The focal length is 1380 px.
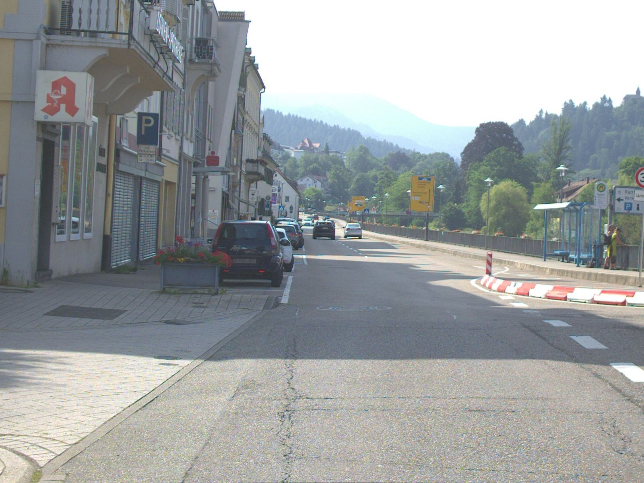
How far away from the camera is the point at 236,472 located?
312 inches

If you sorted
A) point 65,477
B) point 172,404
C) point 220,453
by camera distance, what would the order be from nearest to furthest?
1. point 65,477
2. point 220,453
3. point 172,404

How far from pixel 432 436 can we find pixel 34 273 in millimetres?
14107

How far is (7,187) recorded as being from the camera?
22.3 m

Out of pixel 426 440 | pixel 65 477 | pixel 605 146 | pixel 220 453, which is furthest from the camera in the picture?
pixel 605 146

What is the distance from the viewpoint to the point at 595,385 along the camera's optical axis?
39.2 ft

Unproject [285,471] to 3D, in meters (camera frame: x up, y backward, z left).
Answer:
(-1.33, -8.02, 0.21)

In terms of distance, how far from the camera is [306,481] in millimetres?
7700

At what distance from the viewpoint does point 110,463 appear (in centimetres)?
822

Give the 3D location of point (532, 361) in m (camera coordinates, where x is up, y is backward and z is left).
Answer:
(-1.19, -13.78, -2.10)

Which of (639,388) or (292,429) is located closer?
(292,429)

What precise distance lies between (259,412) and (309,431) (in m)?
0.90

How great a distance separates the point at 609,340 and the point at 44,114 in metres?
10.4

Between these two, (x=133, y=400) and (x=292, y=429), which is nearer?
(x=292, y=429)

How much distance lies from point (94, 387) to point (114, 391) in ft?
0.63

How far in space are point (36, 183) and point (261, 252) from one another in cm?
955

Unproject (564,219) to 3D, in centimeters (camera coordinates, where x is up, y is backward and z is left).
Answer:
(95, -6171, -1086)

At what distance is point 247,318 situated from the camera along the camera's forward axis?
1938cm

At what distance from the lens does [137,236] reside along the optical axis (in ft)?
111

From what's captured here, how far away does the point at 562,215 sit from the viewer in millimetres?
61570

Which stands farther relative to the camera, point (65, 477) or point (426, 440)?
point (426, 440)

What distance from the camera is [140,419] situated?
10152mm

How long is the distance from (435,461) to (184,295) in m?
13.8
